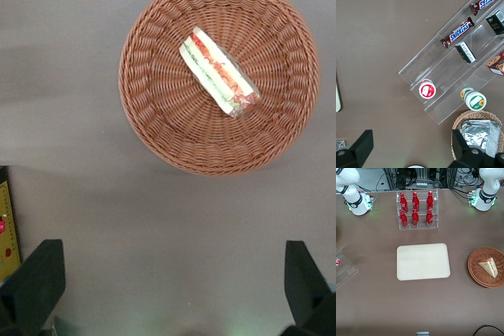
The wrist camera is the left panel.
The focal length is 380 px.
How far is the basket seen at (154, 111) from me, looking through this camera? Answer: ~60.1 cm.
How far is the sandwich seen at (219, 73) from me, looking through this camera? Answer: ~50.6 cm.
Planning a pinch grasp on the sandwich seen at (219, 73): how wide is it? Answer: ~5.4 cm.
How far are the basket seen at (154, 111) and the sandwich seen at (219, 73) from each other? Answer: ~14.5 cm.
